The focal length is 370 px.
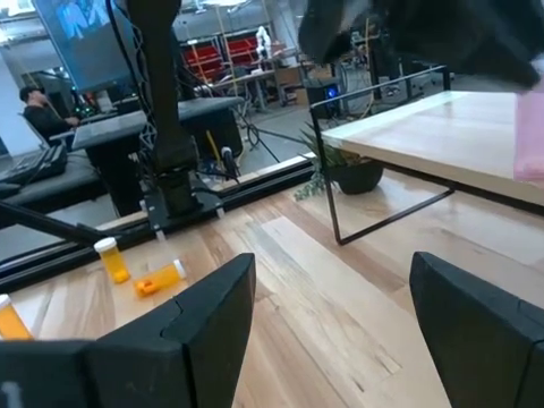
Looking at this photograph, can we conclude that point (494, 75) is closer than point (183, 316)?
No

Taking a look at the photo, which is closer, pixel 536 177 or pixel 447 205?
pixel 536 177

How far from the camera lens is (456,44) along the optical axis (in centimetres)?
18.5

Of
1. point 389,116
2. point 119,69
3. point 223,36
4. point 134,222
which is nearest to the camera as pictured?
point 389,116

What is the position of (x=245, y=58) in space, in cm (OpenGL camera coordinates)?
(-28.3, 159.0, -402.7)

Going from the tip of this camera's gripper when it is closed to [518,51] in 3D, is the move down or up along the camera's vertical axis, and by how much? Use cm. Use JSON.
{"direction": "up", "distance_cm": 9.6}

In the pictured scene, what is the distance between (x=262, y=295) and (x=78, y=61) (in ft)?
3.754

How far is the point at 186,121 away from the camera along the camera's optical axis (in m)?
1.035

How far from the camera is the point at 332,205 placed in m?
0.454

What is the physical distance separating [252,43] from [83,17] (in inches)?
123.28

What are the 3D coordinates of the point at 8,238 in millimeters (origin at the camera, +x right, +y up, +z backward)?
(-691, -91, -1010)

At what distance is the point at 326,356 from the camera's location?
1.014 ft

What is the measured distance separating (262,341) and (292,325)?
0.033 meters

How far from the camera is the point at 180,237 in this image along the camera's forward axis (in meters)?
0.626

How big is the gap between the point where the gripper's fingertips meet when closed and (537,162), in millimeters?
164

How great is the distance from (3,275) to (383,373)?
0.620m

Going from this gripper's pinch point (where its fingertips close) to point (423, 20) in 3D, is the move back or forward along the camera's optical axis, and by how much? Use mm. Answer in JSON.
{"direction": "forward", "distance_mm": 75}

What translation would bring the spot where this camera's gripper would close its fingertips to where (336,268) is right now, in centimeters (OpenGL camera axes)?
(5.7, -5.6, -31.9)

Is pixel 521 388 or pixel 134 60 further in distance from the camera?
pixel 134 60

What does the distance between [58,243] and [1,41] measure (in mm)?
4058

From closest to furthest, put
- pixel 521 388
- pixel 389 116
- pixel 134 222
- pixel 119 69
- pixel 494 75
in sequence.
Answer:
pixel 521 388 < pixel 494 75 < pixel 389 116 < pixel 134 222 < pixel 119 69

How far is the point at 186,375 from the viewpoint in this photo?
5.9 centimetres

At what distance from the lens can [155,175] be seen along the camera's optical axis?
615 millimetres

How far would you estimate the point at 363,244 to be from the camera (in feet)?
1.505

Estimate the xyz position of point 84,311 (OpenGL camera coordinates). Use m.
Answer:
(-0.240, -0.138, -0.485)

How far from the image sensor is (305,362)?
30.9 cm

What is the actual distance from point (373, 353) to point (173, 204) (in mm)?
452
